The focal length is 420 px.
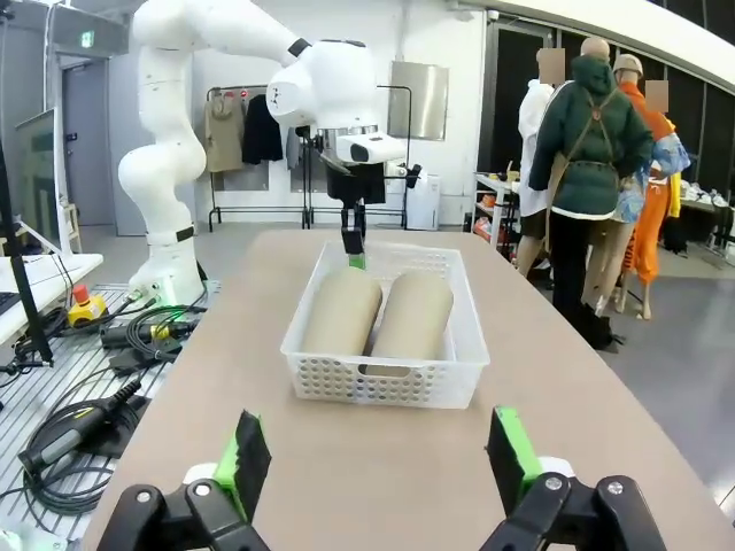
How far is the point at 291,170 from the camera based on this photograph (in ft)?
13.634

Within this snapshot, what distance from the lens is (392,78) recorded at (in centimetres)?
377.9

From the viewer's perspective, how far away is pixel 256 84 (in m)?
3.669

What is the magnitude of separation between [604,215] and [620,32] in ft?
10.511

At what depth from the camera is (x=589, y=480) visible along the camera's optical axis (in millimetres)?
335

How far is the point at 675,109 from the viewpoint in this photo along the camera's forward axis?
386.5 centimetres

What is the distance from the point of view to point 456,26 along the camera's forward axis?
3.570 metres

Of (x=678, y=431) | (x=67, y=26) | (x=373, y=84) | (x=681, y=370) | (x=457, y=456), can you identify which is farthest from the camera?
(x=67, y=26)

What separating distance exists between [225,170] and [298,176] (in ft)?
2.496

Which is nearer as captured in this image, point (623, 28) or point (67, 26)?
point (67, 26)

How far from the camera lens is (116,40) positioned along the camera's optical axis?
343.4cm

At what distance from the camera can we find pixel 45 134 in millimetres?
730

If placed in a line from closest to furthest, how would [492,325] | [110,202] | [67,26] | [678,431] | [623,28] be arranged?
[492,325] → [678,431] → [67,26] → [623,28] → [110,202]

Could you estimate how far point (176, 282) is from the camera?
0.893 metres

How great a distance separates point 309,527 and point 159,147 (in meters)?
0.800

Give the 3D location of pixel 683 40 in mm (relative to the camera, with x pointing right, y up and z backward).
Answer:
(3676, 2919, -3191)

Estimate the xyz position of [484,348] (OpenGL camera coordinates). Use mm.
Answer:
(119, -61, -420)

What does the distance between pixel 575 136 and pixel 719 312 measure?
246.4cm

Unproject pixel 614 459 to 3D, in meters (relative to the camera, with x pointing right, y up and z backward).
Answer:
(0.255, -0.177, -0.356)

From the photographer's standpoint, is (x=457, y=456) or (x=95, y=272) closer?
(x=457, y=456)

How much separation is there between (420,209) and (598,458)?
154.69 inches

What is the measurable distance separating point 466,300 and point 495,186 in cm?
278.1
